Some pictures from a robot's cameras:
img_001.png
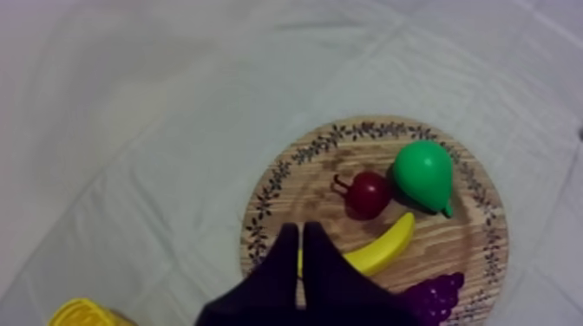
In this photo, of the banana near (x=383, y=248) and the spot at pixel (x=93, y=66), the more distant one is the spot at pixel (x=93, y=66).
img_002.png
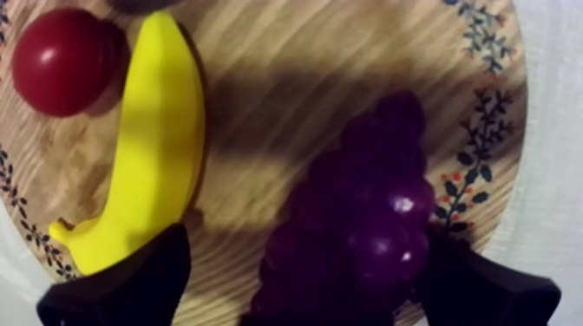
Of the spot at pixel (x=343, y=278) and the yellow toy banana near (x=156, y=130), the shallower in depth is the spot at pixel (x=343, y=278).
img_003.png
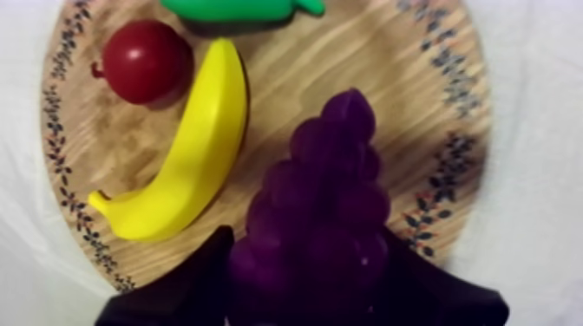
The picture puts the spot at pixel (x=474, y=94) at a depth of 16.2 centimeters.
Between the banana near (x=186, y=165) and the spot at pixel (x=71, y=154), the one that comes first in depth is the banana near (x=186, y=165).
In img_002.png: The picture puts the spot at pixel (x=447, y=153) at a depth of 13.1 centimeters.
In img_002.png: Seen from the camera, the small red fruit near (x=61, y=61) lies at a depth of 10.5 centimeters.
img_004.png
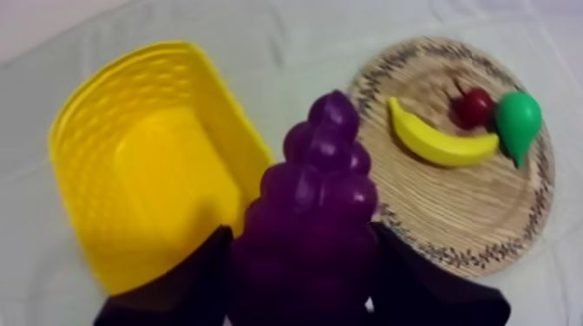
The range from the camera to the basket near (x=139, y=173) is 38.6 centimeters.
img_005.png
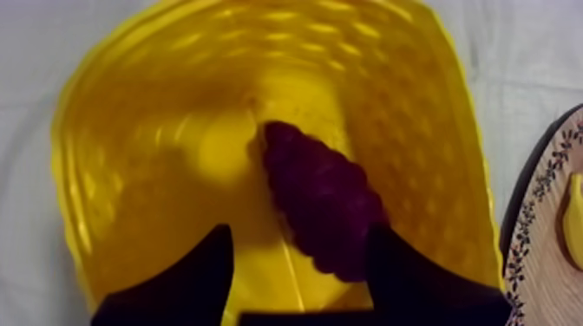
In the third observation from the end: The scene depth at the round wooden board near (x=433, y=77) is 16.8 centimeters.
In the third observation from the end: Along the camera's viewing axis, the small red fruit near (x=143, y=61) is 16.0 centimeters out.
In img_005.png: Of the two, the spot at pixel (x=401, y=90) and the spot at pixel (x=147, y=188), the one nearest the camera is the spot at pixel (x=401, y=90).
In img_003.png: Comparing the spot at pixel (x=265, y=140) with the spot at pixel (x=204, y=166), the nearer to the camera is the spot at pixel (x=204, y=166).
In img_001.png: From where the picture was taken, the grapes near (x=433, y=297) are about 29.1 centimeters away.
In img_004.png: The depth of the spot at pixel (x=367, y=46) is 44.3 centimeters.
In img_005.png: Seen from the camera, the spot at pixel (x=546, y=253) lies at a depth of 24.4 centimeters.
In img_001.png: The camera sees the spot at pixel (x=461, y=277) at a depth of 31.8 centimeters.
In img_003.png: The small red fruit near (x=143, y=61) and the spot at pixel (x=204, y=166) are 6.6 centimeters apart.
